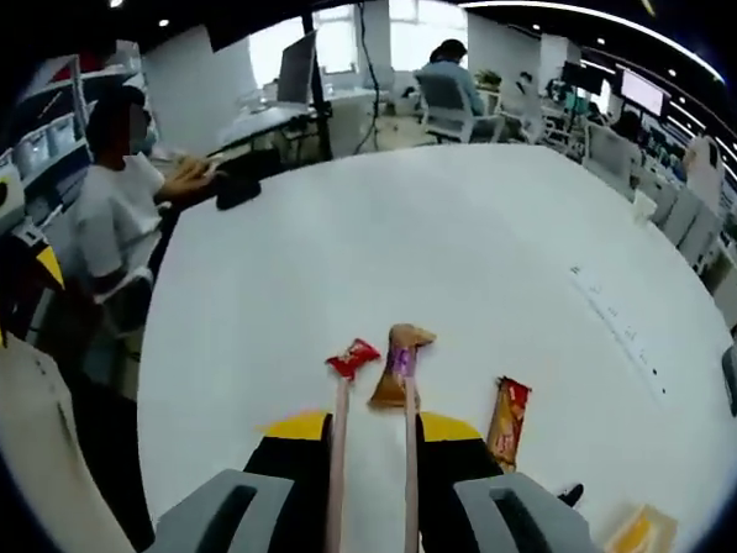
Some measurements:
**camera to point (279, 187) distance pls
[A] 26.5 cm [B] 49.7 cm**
[B] 49.7 cm

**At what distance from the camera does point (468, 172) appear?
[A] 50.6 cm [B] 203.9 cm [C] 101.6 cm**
[A] 50.6 cm

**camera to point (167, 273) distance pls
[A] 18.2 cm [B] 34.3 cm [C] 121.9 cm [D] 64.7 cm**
[B] 34.3 cm

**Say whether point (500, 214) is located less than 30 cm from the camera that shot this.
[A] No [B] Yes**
[A] No

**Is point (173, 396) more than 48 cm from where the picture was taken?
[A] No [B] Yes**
[A] No

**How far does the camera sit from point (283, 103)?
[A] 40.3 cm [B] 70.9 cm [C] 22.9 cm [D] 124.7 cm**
[B] 70.9 cm

